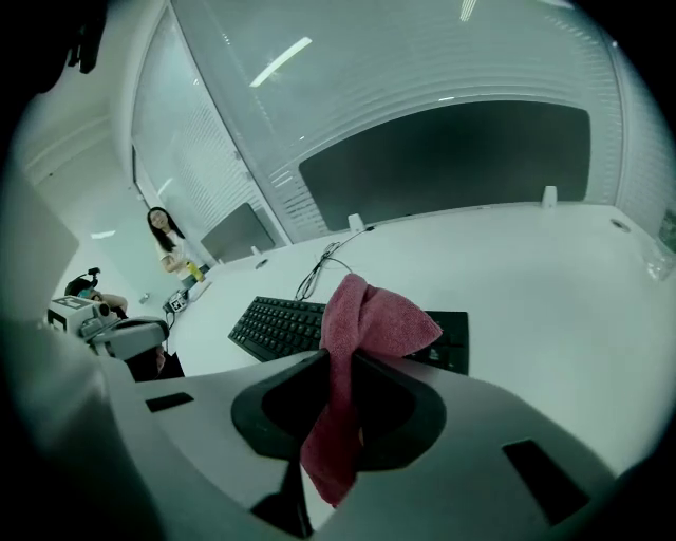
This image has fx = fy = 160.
1. I want to know how far the keyboard seen at (x=280, y=323) is from the camera. Use centimetres. Roughly is fine. Don't use digits.
twenty-seven centimetres
2. Which is at a greater distance from the camera, pixel (x=377, y=300) or pixel (x=406, y=159)?
pixel (x=406, y=159)
3. Would you say the cloth seen at (x=363, y=316) or pixel (x=237, y=241) is farther from the camera?
pixel (x=237, y=241)
4. What's the depth to pixel (x=256, y=359), in centimetres? Roughly is fine. Don't use digits.
twenty-five centimetres
5. Which is the closer of the two, pixel (x=293, y=130) or pixel (x=289, y=239)?
pixel (x=293, y=130)
6. Pixel (x=241, y=198): more than 100 centimetres from the lens or not?
no
7. Next, the distance between pixel (x=377, y=300) and pixel (x=237, y=241). Use centimetres. Roughly is fine. Don't use digits.
ninety-two centimetres
